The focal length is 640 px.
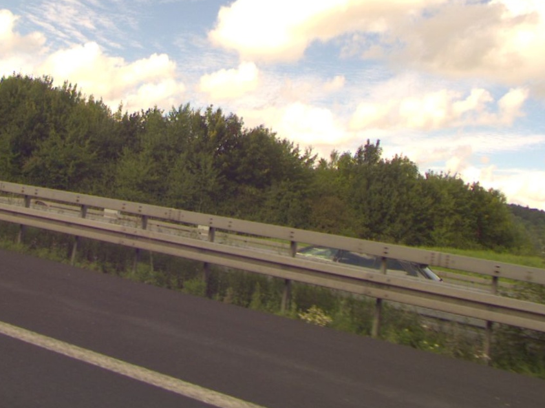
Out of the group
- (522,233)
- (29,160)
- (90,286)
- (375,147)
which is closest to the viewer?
(90,286)

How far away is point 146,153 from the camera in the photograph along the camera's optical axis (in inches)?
2269

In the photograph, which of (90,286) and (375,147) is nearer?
(90,286)

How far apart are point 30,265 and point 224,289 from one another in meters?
3.12

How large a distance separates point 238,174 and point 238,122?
5.72 m

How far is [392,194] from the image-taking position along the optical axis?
2435 inches

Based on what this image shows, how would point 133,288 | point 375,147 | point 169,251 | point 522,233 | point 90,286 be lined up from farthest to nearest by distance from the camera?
point 522,233
point 375,147
point 169,251
point 133,288
point 90,286

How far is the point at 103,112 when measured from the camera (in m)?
75.4

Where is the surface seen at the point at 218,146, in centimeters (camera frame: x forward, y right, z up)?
(6031, -515, 518)

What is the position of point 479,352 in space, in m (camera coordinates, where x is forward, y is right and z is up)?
(8.59, 2.49, -1.76)

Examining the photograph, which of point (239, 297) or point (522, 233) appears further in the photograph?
point (522, 233)

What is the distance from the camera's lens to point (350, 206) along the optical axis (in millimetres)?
65767

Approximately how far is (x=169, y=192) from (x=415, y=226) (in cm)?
2347

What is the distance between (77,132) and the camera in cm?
5862

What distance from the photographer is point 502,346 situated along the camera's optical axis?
9071mm

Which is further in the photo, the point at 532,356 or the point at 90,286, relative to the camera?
the point at 532,356

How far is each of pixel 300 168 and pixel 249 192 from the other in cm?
623

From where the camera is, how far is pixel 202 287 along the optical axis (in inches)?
383

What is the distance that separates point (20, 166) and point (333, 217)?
1175 inches

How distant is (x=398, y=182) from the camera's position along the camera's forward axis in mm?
64213

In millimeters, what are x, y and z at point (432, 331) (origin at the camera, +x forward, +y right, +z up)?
(10113, 2287, -1803)

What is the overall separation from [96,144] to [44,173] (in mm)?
6082

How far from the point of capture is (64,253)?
36.6 ft
